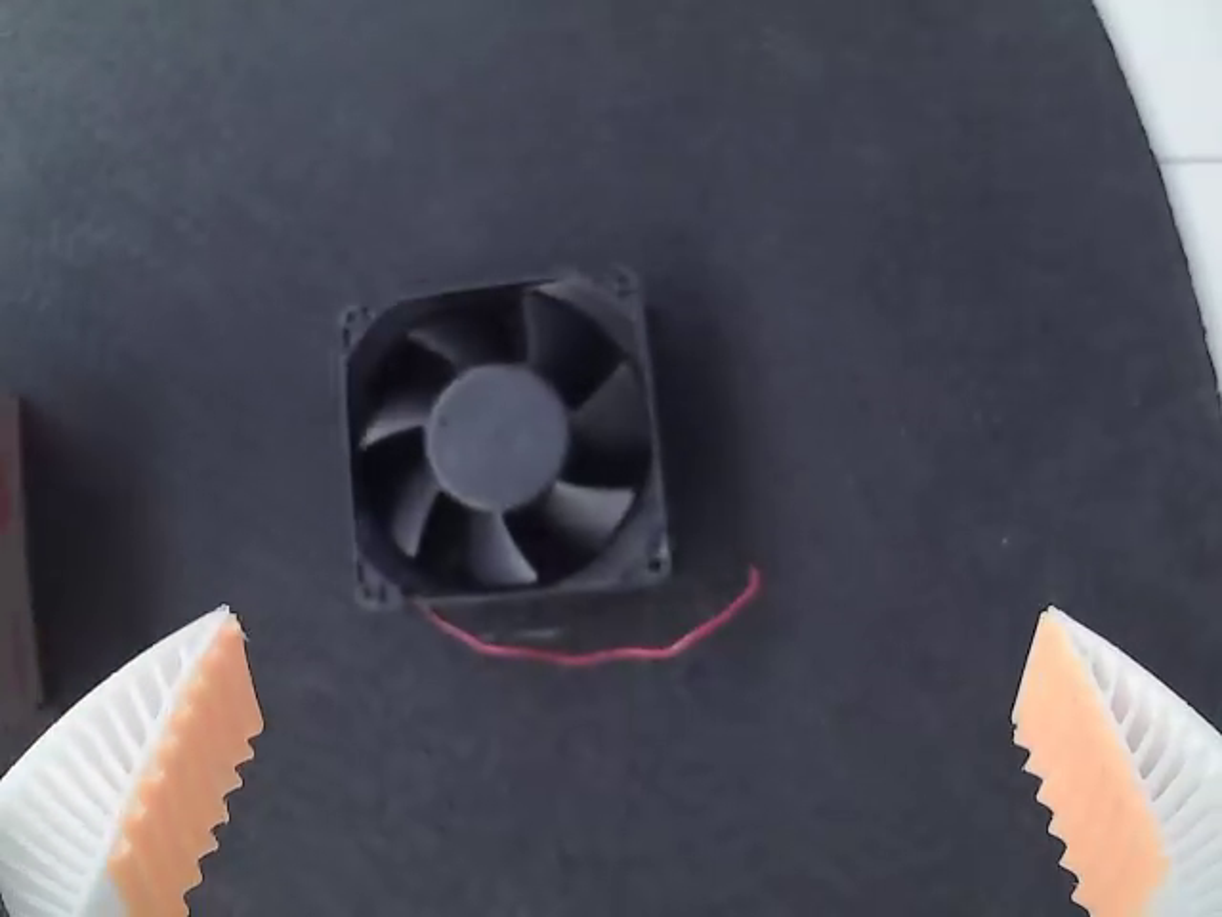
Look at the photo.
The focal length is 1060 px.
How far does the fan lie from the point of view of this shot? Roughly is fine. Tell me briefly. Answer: Depth: 301 mm.
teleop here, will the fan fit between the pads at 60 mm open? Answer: no
